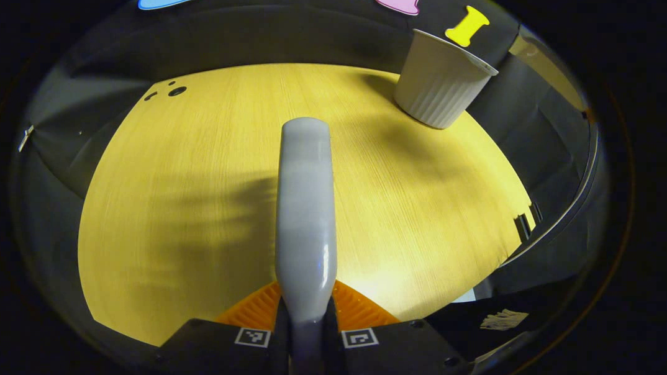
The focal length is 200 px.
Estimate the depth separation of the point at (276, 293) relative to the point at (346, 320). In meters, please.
0.021 meters
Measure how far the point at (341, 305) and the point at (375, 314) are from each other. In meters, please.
0.020 meters
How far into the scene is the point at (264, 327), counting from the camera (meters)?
0.066 meters
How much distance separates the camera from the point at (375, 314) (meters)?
0.080 meters
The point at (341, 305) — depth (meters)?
0.089 meters
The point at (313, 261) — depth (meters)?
0.078 meters
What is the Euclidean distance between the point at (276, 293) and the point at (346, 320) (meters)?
0.045 meters
